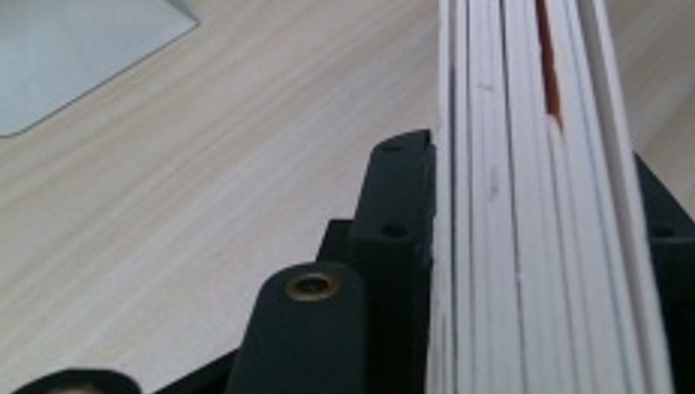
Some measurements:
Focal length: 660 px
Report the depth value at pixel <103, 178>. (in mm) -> 229 millimetres
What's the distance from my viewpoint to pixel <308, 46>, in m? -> 0.260 metres
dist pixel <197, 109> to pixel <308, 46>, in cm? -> 5.0 centimetres
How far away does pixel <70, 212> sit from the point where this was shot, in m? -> 0.222 metres
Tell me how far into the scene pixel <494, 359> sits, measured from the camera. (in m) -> 0.061 metres
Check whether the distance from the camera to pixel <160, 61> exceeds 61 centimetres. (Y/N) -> N
